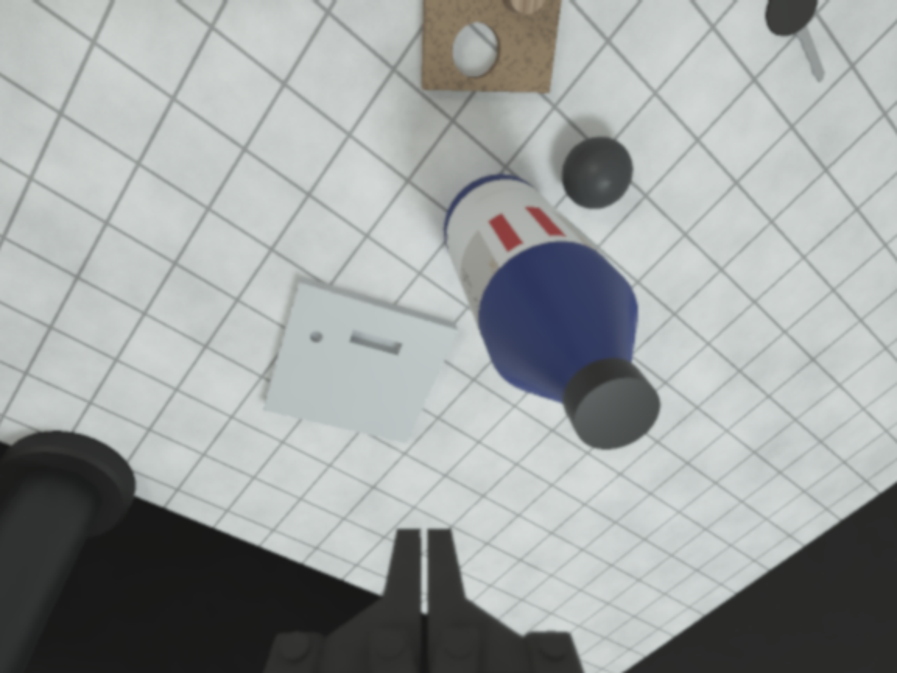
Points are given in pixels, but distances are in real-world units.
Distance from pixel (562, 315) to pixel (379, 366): 20 centimeters
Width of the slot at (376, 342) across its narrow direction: 1 centimeter
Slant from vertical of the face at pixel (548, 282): 27 deg
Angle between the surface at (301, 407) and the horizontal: 0 deg
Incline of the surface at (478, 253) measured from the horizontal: 90 deg
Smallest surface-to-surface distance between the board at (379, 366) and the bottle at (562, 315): 4 centimeters
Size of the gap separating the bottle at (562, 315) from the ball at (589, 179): 1 centimeter
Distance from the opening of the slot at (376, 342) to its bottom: 1 centimeter
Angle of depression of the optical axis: 60 deg
